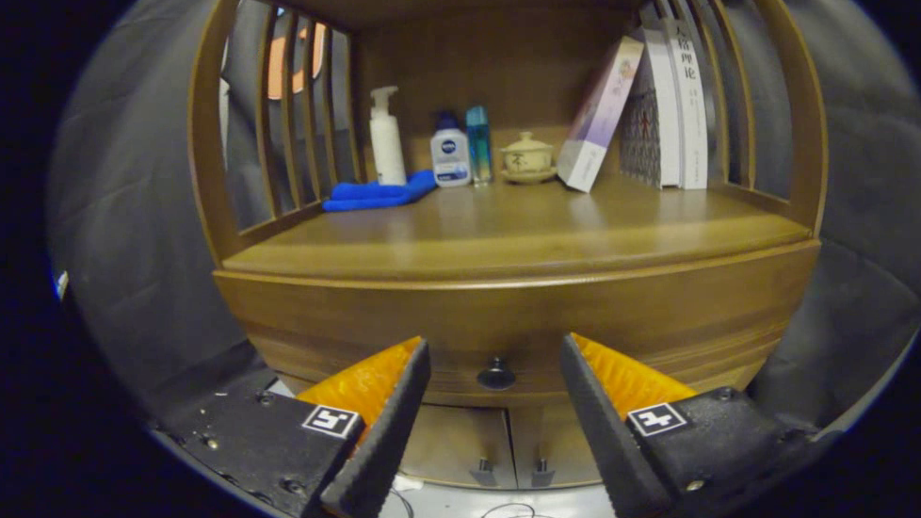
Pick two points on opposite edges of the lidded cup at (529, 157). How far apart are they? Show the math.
Real span ≈ 7.8 cm
Edges: (502, 157), (555, 157)
Apparent span = 555 - 502 = 53 px
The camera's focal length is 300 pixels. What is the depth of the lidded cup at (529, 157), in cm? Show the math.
Distance = focal length * real span / apparent span = 300 * 7.8 / 53 = 44.2 cm
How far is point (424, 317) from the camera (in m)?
0.17
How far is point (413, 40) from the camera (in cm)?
44.2
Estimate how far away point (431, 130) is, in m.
0.50
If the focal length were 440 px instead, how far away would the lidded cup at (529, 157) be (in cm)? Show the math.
Distance = focal length * real span / apparent span = 440 * 7.8 / 53 = 64.8 cm
